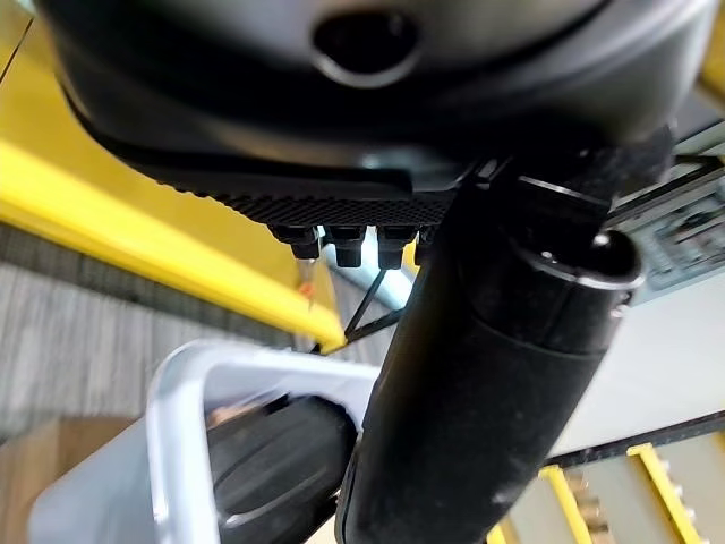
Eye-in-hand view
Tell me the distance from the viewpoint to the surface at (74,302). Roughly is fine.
25 inches
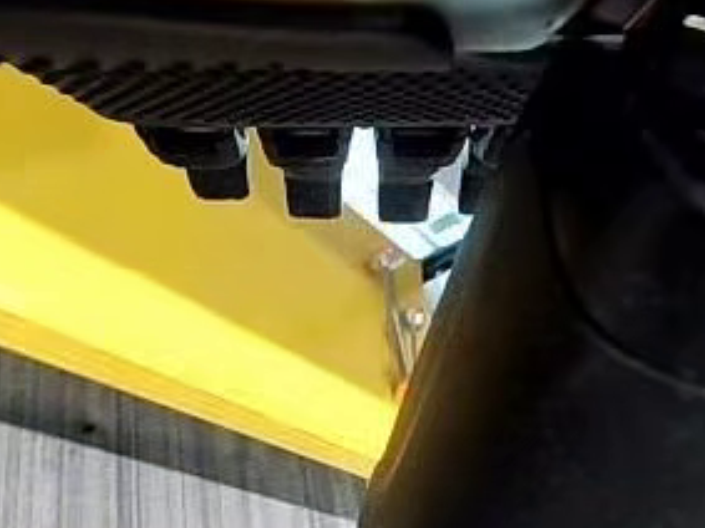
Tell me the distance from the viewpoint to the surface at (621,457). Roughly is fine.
3 inches
